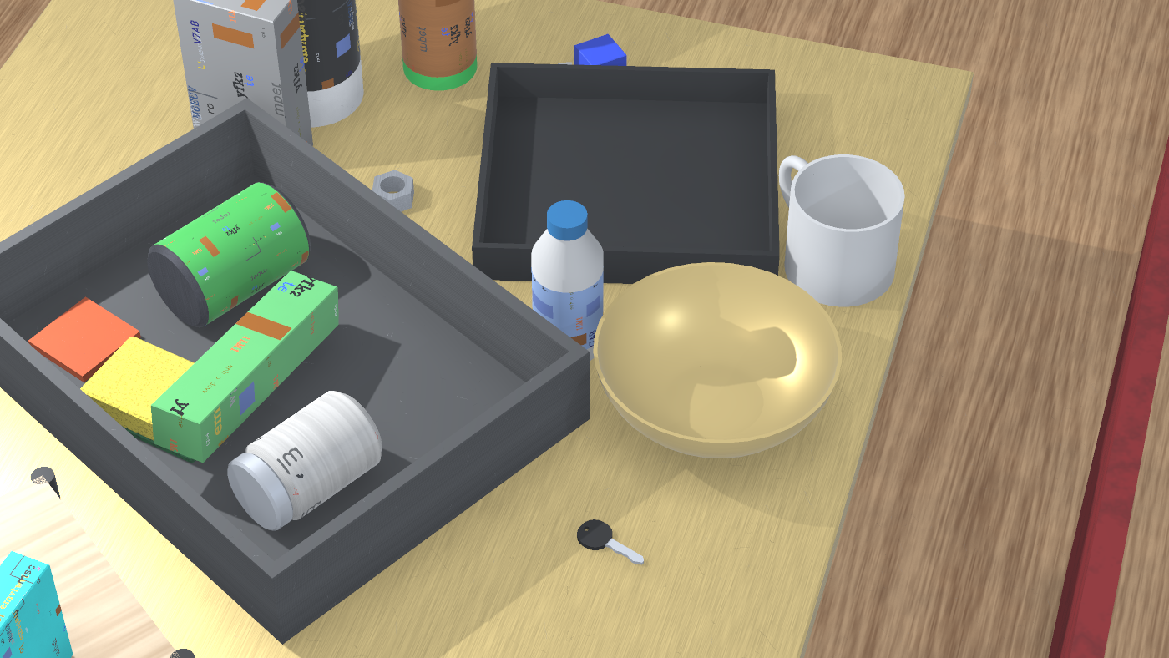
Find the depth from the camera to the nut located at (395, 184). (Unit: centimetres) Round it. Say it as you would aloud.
one hundred ninety-seven centimetres
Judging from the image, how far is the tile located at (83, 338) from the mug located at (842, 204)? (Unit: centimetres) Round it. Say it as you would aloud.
sixty-one centimetres
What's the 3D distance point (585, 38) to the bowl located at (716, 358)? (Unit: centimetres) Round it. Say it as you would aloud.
forty-one centimetres
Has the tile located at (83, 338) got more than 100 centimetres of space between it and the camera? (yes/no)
yes
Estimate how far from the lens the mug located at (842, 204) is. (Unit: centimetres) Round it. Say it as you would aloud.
one hundred ninety-two centimetres
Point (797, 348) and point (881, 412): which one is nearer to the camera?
point (797, 348)
